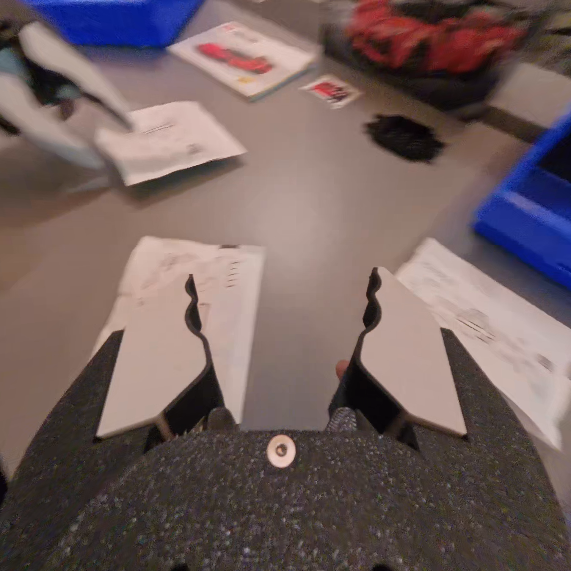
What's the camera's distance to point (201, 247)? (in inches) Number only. 8.7
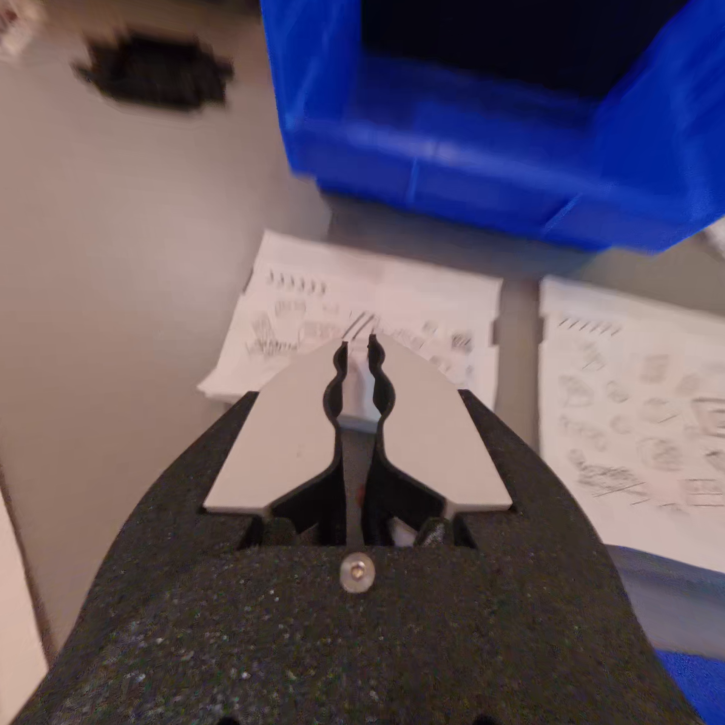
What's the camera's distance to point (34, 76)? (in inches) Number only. 7.9
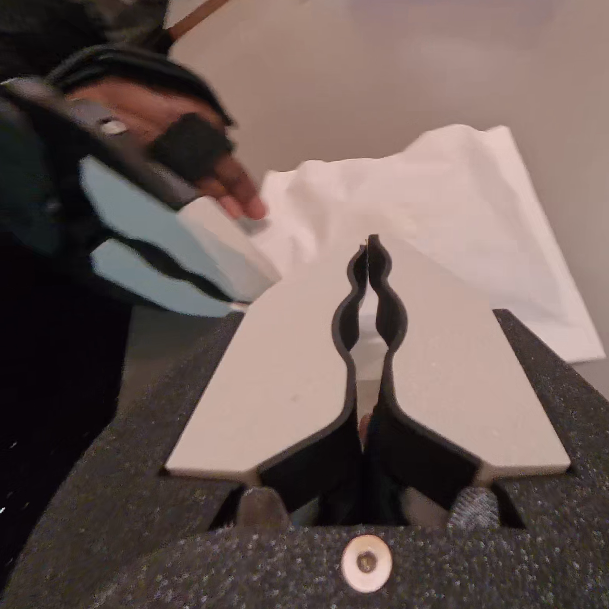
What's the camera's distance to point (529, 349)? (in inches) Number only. 3.1
